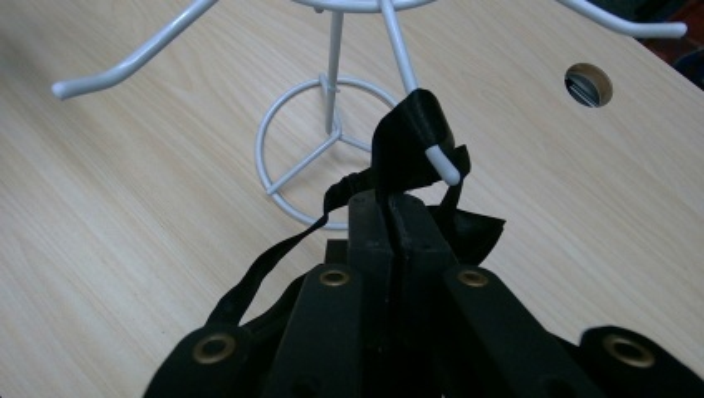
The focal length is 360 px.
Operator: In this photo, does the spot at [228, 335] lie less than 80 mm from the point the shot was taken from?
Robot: Yes
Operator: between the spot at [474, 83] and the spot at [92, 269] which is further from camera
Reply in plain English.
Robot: I think the spot at [474, 83].
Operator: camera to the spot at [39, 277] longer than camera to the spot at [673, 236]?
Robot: No
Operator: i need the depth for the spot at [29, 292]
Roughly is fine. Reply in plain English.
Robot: About 256 mm.
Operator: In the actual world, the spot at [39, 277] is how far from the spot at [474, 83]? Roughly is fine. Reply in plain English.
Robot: approx 388 mm
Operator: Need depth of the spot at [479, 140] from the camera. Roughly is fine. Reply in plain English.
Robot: The depth is 322 mm.
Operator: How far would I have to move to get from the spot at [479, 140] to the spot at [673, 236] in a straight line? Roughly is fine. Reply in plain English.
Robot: approx 191 mm
